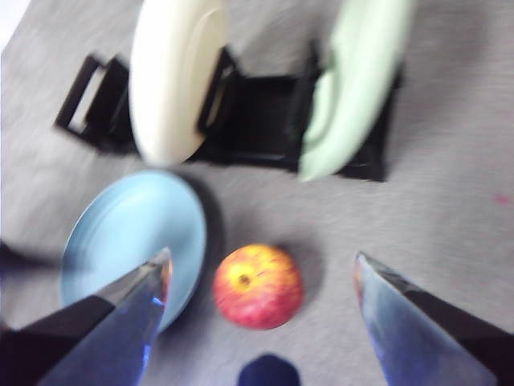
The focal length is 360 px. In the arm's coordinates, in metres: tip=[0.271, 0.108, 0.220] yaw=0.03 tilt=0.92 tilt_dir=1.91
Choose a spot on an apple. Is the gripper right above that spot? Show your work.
Apple: at (259, 286)
Spot straight below the gripper: (354, 332)
Error right in the picture ≈ -0.060 m
Error up in the picture ≈ 0.028 m
Picture right, in the arm's axes = (cos(yaw), sin(yaw)) = (cos(0.03), sin(0.03)) = (1.000, 0.030)
Picture up, in the arm's axes = (-sin(yaw), cos(yaw)) = (-0.030, 1.000)
Move = error right × picture right + error up × picture up = -0.060 × (1.000, 0.030) + 0.028 × (-0.030, 1.000) = (-0.061, 0.026) m
New position = tip + move = (0.271, 0.108) + (-0.061, 0.026) = (0.210, 0.134) m
Distance to move = √((-0.061)² + 0.026²) = 0.066 m
Lined up (within 0.02 m)? 0.066 ≥ 0.02, so no
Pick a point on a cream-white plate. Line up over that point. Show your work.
Cream-white plate: at (173, 76)
Spot straight below the gripper: (354, 332)
Error right in the picture ≈ -0.096 m
Error up in the picture ≈ 0.173 m
Picture right, in the arm's axes = (cos(yaw), sin(yaw)) = (cos(0.03), sin(0.03)) = (1.000, 0.030)
Picture up, in the arm's axes = (-sin(yaw), cos(yaw)) = (-0.030, 1.000)
Move = error right × picture right + error up × picture up = -0.096 × (1.000, 0.030) + 0.173 × (-0.030, 1.000) = (-0.101, 0.170) m
New position = tip + move = (0.271, 0.108) + (-0.101, 0.170) = (0.170, 0.278) m
Distance to move = √((-0.101)² + 0.170²) = 0.198 m
Lined up before moving (within 0.02 m)? 0.198 ≥ 0.02, so no
